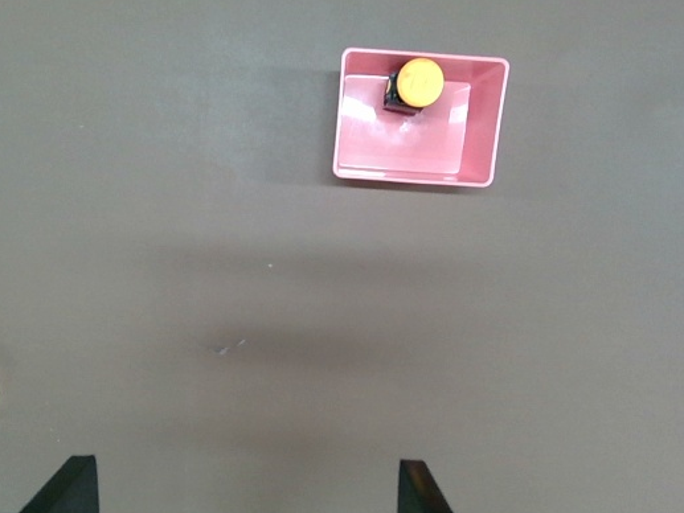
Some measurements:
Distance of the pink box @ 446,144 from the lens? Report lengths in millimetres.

520

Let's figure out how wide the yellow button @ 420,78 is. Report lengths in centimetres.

4.0

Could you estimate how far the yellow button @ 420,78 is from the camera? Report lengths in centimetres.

43.4

